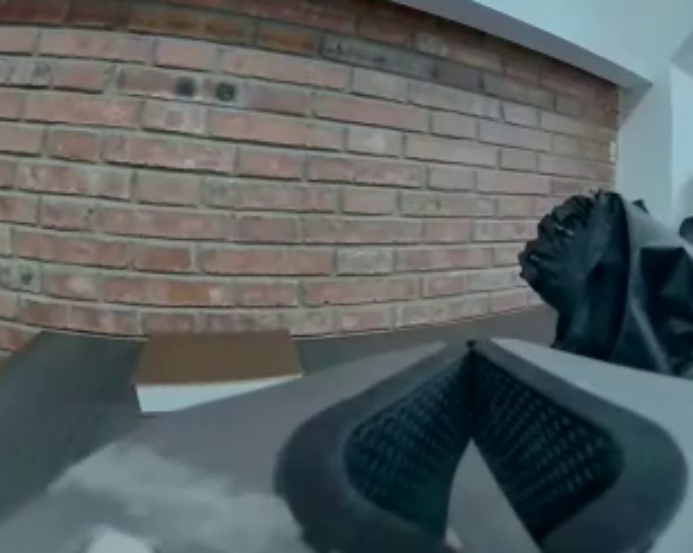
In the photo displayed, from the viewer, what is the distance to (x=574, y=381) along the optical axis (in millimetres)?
77

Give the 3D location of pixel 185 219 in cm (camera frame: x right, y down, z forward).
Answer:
(-27.7, -8.4, 59.1)

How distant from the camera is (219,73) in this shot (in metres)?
0.528

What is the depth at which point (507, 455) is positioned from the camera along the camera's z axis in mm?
92

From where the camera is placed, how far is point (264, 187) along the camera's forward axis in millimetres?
600

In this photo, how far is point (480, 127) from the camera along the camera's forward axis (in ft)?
2.091

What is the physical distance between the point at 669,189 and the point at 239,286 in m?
1.033

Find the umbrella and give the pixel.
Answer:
(613, 277)

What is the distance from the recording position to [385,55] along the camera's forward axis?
0.561 m

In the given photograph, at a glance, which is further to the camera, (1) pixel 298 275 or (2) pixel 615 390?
(1) pixel 298 275

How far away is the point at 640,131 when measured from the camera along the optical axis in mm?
644

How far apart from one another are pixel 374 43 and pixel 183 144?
0.395m

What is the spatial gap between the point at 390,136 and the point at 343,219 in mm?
184

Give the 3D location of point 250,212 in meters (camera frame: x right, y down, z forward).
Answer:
(-0.169, -0.105, 0.609)

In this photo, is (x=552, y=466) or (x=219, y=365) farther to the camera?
(x=219, y=365)

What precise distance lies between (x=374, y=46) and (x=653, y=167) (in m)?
0.812

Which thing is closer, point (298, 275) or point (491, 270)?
point (298, 275)

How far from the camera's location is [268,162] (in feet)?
1.933
